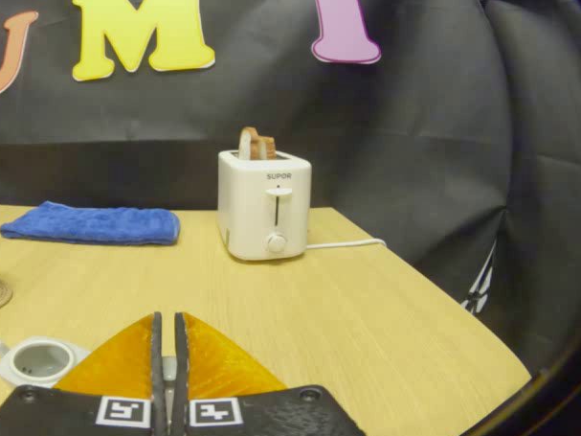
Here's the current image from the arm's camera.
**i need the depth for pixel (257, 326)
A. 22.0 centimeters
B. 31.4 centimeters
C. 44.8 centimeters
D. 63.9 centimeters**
B

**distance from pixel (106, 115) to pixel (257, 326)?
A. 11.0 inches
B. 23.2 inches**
B

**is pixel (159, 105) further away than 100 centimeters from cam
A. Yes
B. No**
B

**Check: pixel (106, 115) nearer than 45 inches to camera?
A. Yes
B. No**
A

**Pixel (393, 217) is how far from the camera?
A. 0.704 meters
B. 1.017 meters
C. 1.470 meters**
A

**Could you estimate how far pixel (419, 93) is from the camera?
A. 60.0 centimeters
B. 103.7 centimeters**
A

